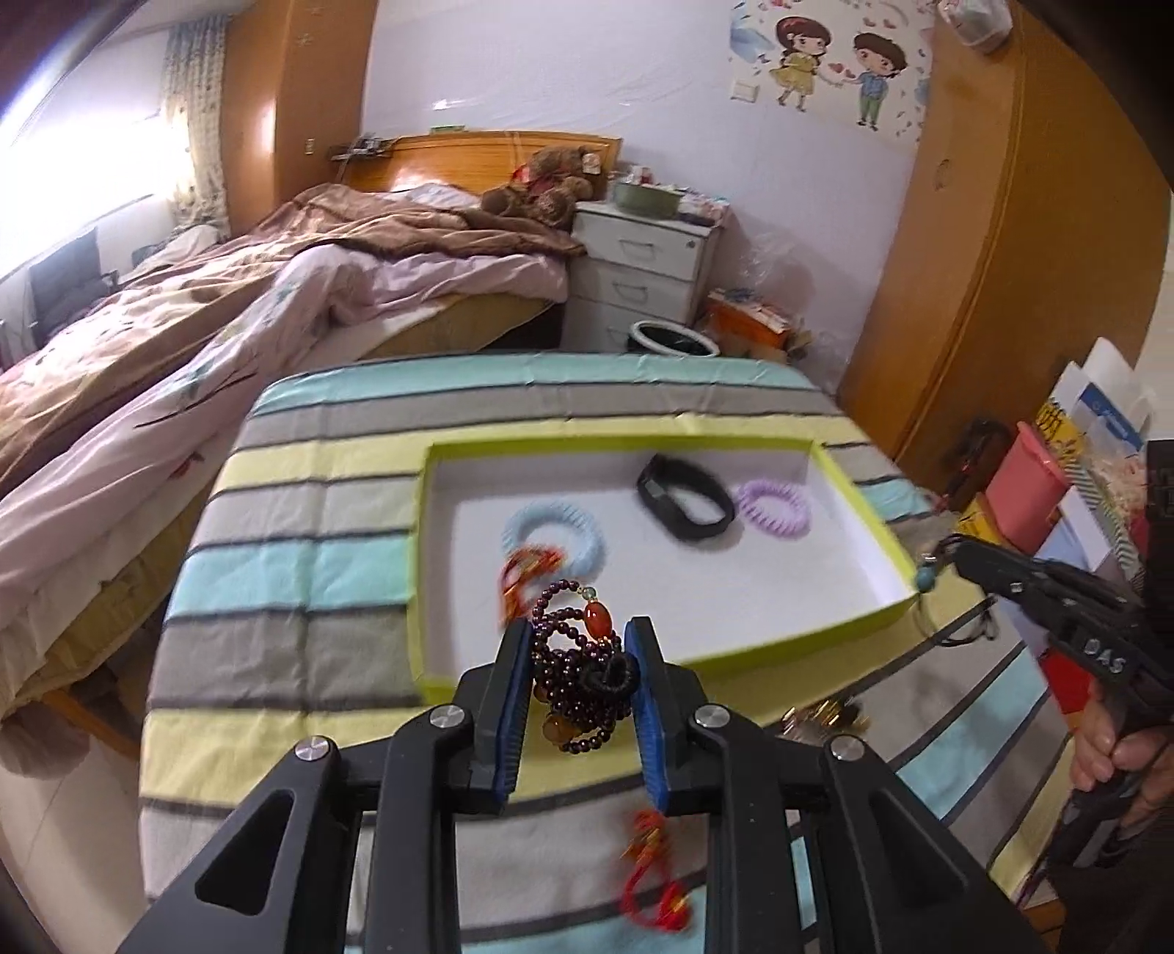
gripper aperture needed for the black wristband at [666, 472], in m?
0.064 m
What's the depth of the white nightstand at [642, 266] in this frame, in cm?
115.3 cm
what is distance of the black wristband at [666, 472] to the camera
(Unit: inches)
11.4 in
